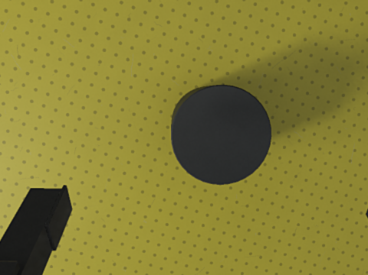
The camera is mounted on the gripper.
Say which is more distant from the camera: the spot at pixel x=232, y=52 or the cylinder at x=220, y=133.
the spot at pixel x=232, y=52

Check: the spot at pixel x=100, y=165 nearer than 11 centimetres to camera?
no

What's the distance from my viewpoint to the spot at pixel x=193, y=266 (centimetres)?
around 25.8 centimetres

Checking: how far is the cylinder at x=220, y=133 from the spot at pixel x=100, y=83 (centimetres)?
around 10.2 centimetres

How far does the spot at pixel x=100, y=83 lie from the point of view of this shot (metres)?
around 0.238 metres

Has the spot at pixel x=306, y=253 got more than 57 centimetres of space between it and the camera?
no

